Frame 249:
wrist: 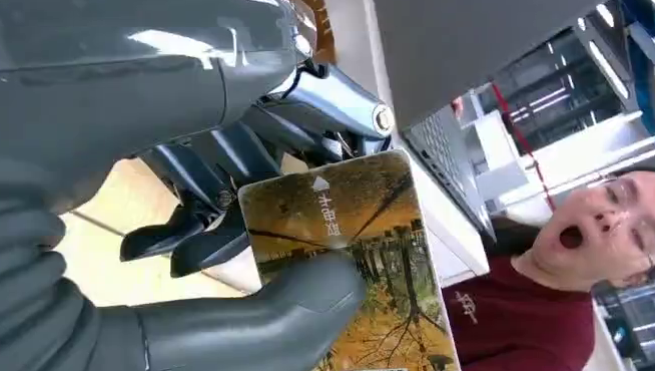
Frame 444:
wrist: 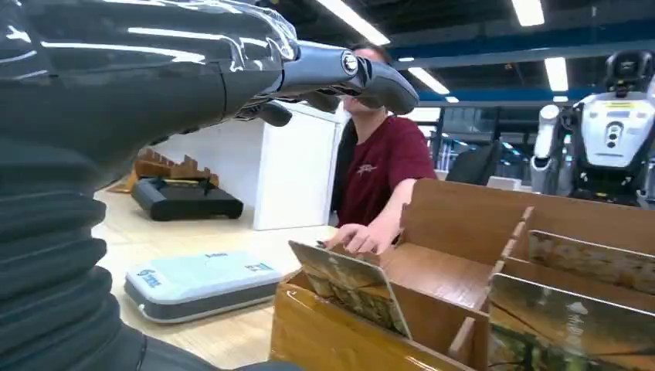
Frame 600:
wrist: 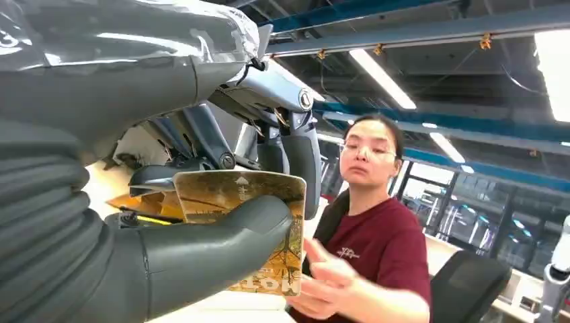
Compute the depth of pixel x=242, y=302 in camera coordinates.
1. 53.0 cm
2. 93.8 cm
1.
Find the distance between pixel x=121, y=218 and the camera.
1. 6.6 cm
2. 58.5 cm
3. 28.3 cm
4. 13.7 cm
2.
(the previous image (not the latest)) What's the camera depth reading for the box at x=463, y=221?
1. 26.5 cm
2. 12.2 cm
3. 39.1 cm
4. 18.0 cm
1.
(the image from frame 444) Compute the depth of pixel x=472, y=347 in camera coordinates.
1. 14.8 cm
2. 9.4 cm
1.
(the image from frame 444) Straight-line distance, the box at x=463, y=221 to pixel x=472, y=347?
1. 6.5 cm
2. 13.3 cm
2.
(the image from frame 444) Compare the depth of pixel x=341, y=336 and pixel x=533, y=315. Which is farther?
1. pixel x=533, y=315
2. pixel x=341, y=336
2.
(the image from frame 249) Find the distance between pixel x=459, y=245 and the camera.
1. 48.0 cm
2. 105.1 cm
1.
